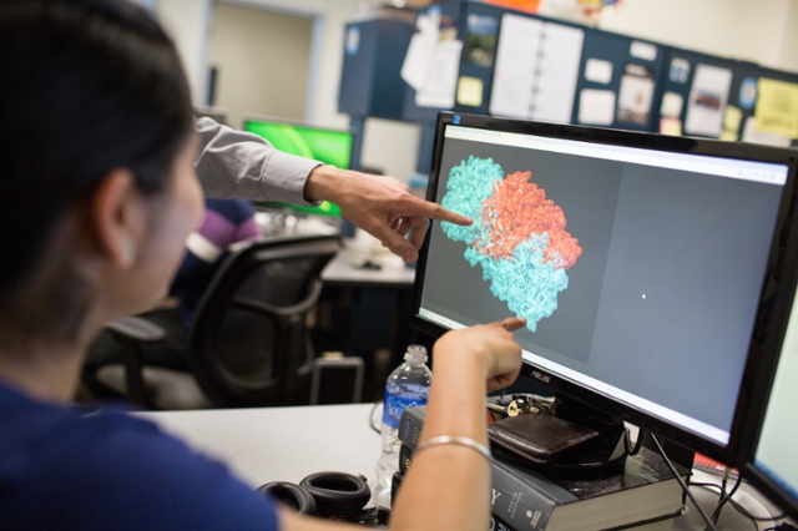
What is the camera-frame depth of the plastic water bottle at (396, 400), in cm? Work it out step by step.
Opposite edges: (415, 345), (383, 507)
True span across the line of sight: about 25.4 cm
Span in pixels = sqrt((415 - 383)^2 + (507 - 345)^2) = 165 px
Focal length: about 730 px
Depth = focal length * true span / span in pixels = 730 * 25.4 / 165 = 112.4 cm
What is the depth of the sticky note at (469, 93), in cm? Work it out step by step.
Opposite edges: (469, 76), (469, 106)
True span across the line of sight: about 10.4 cm
Span in pixels = 106 - 76 = 30 px
Depth = focal length * true span / span in pixels = 730 * 10.4 / 30 = 253.1 cm
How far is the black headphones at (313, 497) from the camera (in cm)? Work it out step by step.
Opposite edges: (257, 489), (369, 489)
True span across the line of sight: about 13.9 cm
Span in pixels = 369 - 257 = 112 px
Depth = focal length * true span / span in pixels = 730 * 13.9 / 112 = 90.6 cm
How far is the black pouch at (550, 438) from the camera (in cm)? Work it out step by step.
Opposite edges: (487, 428), (598, 434)
True span across the line of sight: about 13.5 cm
Span in pixels = sqrt((598 - 487)^2 + (434 - 428)^2) = 111 px
Depth = focal length * true span / span in pixels = 730 * 13.5 / 111 = 88.8 cm
